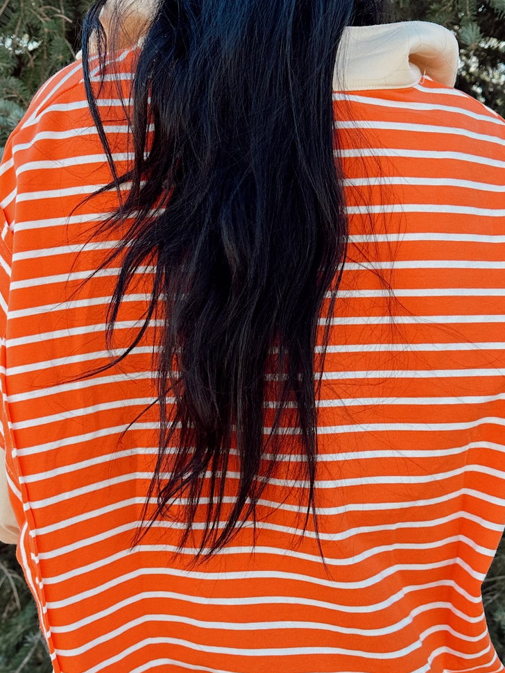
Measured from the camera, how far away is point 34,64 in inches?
94.9

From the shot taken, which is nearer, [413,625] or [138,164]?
[138,164]

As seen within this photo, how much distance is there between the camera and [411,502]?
91 centimetres

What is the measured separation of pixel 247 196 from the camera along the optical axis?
2.65 ft

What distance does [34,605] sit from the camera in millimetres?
2717

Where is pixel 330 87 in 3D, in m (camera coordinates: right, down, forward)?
(0.07, -0.22, 0.81)

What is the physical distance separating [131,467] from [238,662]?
23 cm

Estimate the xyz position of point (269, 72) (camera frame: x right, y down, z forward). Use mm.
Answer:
(14, -237, 805)

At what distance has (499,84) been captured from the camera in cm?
283

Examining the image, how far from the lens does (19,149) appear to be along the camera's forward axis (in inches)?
33.0

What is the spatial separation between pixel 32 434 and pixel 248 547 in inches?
9.9

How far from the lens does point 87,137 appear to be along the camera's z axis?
2.70ft

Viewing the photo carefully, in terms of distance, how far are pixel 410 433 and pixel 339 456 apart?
0.25 feet

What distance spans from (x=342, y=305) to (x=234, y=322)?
12 cm

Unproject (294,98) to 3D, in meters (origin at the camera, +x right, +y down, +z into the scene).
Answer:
(0.04, -0.21, 0.80)

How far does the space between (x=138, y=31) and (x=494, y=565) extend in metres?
2.34

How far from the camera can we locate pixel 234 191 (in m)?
0.80

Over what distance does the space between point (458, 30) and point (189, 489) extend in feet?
6.23

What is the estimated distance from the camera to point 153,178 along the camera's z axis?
31.8 inches
